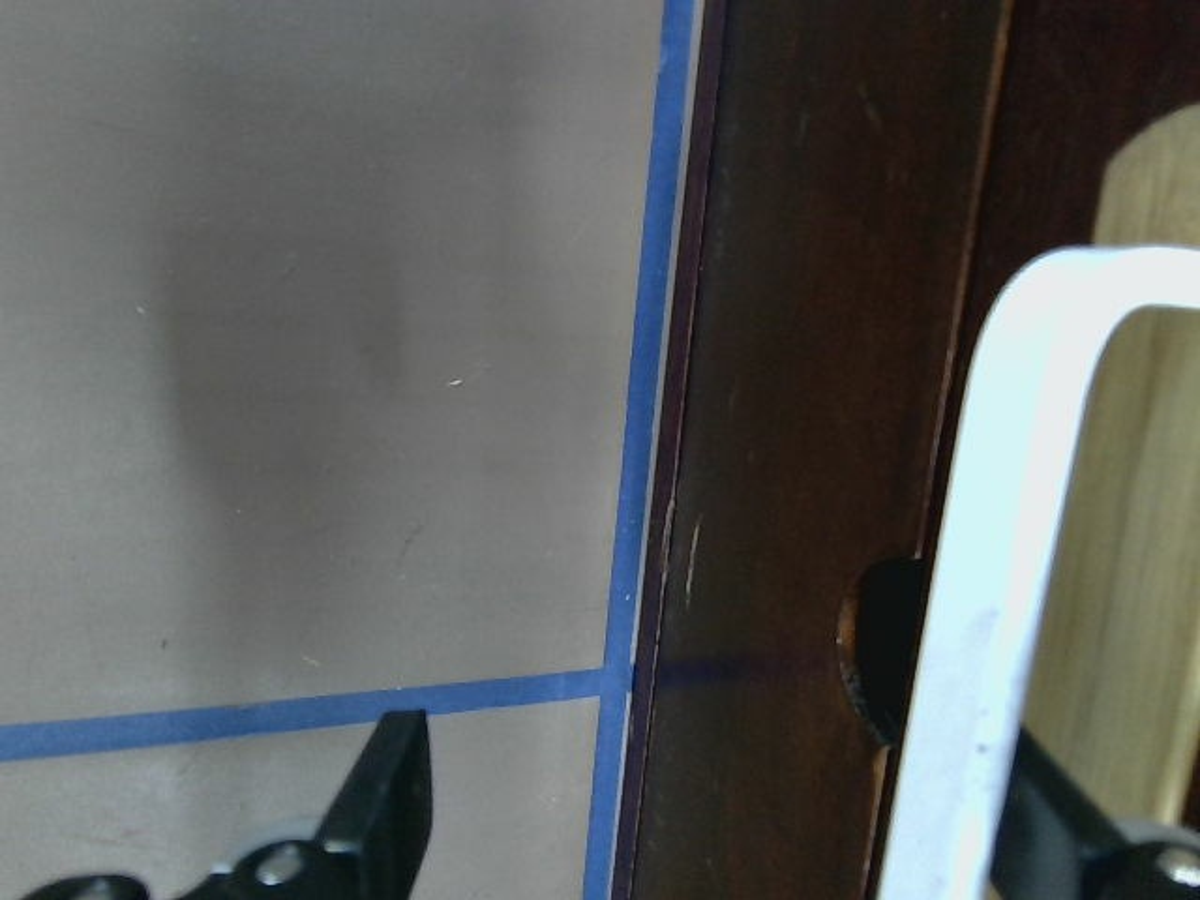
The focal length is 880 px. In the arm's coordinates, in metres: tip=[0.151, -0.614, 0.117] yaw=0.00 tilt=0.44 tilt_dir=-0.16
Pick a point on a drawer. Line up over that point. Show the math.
Drawer: pixel (807, 375)
Going straight down, the gripper lands at: (493, 480)
Gap right in the image ≈ 0.062 m
Gap up in the image ≈ 0.038 m
Image right, in the arm's axes = (cos(yaw), sin(yaw)) = (cos(0.00), sin(0.00)) = (1.000, 0.000)
Image up, in the arm's axes = (-sin(yaw), cos(yaw)) = (0.000, 1.000)
Move = gap right × image right + gap up × image up = 0.062 × (1.000, 0.000) + 0.038 × (0.000, 1.000) = (0.062, 0.038) m
Goal = tip + move = (0.151, -0.614) + (0.062, 0.038) = (0.213, -0.576) m
Distance to move = √(0.062² + 0.038²) = 0.073 m
Lined up before moving (within 0.02 m)? 0.073 ≥ 0.02, so no
